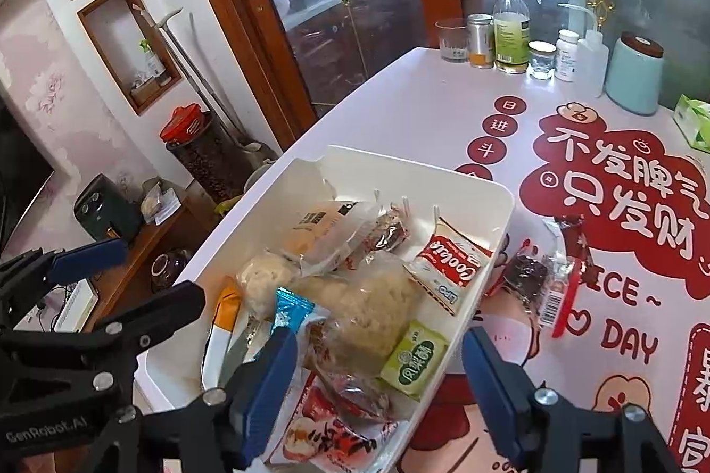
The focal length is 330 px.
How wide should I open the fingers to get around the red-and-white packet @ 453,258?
Around 56 mm.
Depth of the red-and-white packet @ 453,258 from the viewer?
Around 314 mm.
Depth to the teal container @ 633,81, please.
Around 382 mm.
